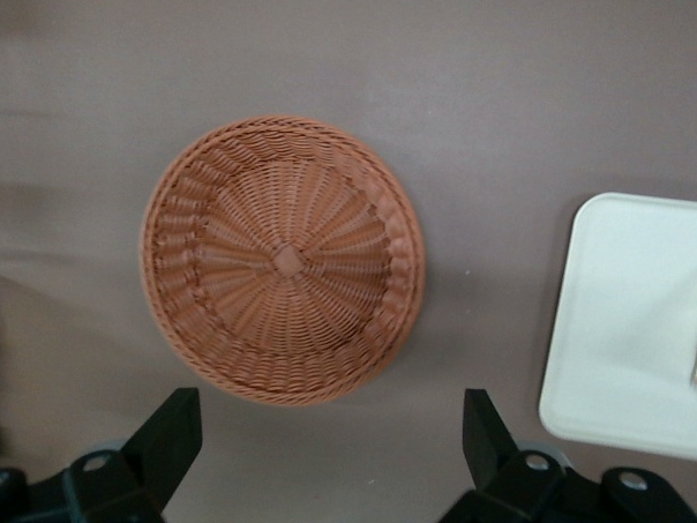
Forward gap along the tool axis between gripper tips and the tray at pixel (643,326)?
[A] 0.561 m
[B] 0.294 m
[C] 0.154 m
B
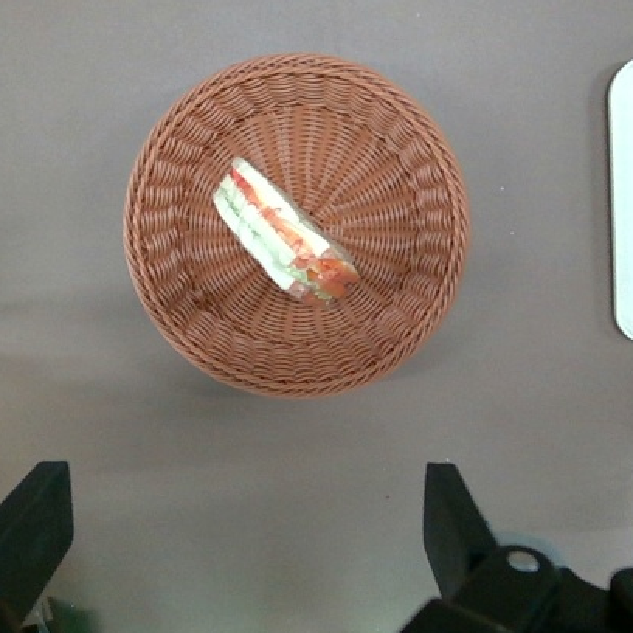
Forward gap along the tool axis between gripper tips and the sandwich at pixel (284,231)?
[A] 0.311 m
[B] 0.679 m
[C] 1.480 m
A
